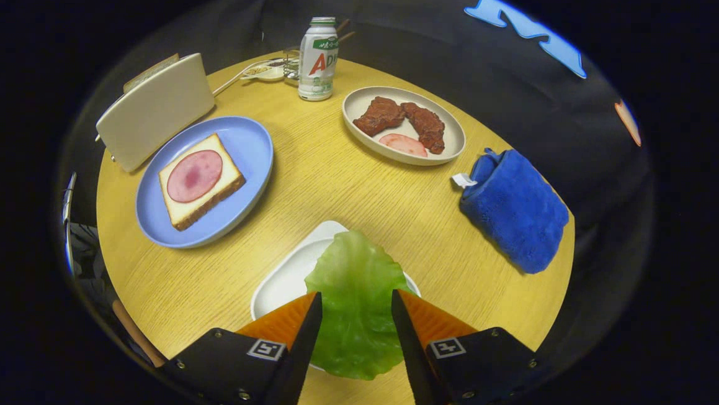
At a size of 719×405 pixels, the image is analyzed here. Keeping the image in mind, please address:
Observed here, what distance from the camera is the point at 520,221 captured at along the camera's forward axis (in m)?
0.19

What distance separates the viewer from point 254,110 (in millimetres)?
277

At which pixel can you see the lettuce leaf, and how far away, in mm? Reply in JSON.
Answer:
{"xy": [356, 306], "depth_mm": 134}

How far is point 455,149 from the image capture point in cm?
27.0

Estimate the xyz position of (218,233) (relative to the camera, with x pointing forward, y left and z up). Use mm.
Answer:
(146, 129, -31)

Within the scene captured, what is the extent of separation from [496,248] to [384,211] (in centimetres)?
17.5

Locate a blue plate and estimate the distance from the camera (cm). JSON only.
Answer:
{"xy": [247, 141], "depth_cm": 22.8}

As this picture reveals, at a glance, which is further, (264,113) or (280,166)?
(264,113)

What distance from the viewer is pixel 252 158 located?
0.22 m

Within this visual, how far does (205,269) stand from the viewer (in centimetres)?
15.0

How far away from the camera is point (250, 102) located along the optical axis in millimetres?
289

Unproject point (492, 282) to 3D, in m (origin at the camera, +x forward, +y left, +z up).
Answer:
(0.199, -0.176, -0.120)

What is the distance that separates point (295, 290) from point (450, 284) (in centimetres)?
16.6

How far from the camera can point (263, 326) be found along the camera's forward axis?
79 mm

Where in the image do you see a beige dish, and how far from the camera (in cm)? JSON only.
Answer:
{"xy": [362, 101], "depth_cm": 31.1}

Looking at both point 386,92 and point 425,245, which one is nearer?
point 425,245

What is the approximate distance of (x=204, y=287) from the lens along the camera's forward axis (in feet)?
0.46

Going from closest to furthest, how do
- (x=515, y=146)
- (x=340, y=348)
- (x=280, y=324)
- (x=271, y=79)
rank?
(x=280, y=324) → (x=340, y=348) → (x=271, y=79) → (x=515, y=146)

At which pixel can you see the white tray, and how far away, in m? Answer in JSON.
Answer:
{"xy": [285, 278], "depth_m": 0.160}

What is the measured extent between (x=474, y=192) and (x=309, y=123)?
258 mm

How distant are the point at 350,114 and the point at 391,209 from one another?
0.18 meters
